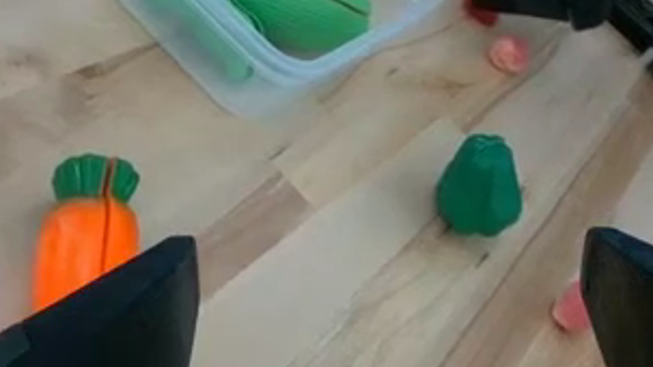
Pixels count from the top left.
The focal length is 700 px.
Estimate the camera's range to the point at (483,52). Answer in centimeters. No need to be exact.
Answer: 55cm
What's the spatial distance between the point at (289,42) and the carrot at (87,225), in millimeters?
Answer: 185mm
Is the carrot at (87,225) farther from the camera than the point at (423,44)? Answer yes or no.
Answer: no
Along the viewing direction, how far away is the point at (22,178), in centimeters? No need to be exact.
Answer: 30cm
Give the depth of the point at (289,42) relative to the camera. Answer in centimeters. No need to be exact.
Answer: 40cm
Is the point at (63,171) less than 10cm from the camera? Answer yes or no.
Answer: no
